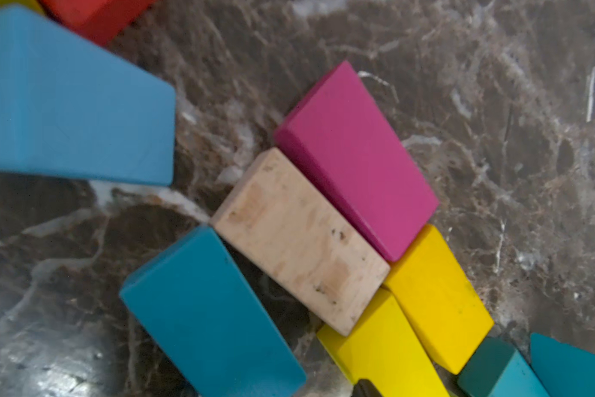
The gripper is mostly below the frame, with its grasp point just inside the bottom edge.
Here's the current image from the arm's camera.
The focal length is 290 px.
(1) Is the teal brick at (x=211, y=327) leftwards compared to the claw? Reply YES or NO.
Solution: YES.
